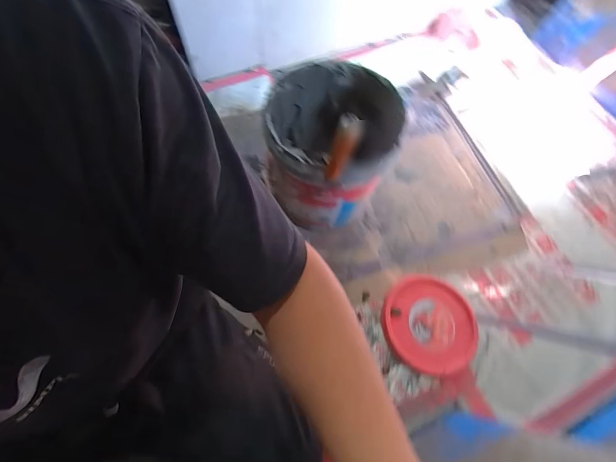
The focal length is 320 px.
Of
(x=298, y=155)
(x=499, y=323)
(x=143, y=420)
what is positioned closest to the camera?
(x=143, y=420)

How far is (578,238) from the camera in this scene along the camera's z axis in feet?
3.344

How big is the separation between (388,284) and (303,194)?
361 mm

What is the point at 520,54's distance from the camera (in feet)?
4.087

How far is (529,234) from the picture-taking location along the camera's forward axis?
39.54 inches

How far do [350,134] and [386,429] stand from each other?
0.391 m

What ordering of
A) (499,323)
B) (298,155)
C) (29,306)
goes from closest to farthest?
(29,306)
(298,155)
(499,323)

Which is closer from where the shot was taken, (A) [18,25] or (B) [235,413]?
(A) [18,25]

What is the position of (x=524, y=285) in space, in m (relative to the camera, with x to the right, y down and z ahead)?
(0.616, 0.154, 0.917)

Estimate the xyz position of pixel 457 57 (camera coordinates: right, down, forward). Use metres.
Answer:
(0.596, -0.693, 1.283)

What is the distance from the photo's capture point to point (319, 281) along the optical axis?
0.303m

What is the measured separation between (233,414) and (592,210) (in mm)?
1211

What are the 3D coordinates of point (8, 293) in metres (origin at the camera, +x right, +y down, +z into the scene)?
(-0.171, 0.036, 0.184)

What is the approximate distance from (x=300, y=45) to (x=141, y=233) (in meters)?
1.371

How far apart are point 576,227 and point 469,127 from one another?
0.487m

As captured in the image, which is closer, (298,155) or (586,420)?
(298,155)

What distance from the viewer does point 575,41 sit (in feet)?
4.065

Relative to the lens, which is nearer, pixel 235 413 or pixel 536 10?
pixel 235 413

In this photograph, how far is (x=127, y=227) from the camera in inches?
7.91

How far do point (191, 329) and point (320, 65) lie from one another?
0.628 metres

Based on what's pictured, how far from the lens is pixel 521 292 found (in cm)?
91.4

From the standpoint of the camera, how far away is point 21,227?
0.165 meters

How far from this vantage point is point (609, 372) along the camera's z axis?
82.1cm
